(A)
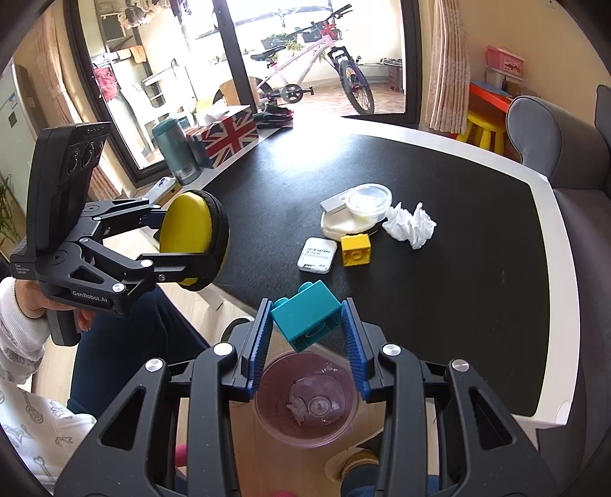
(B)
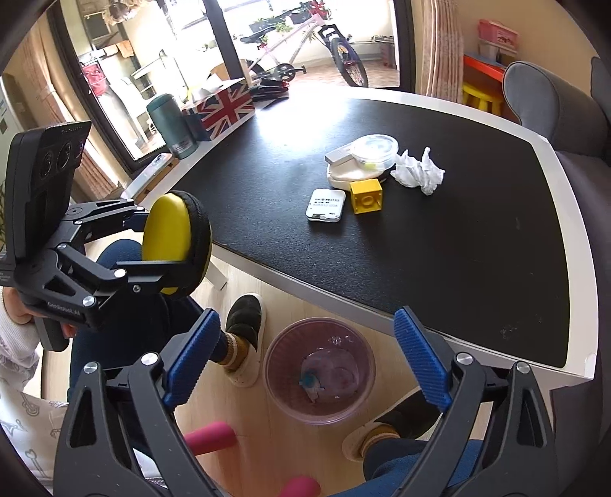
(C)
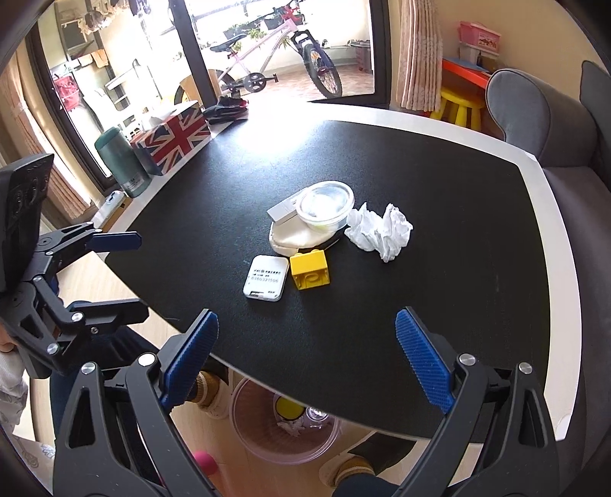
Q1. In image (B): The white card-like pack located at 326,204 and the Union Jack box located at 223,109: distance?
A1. 396 mm.

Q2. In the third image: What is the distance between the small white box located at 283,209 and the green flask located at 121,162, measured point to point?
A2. 370 mm.

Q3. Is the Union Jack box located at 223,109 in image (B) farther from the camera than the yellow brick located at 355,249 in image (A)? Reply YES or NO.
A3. YES.

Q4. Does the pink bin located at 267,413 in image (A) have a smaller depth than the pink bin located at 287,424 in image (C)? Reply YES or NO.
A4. YES.

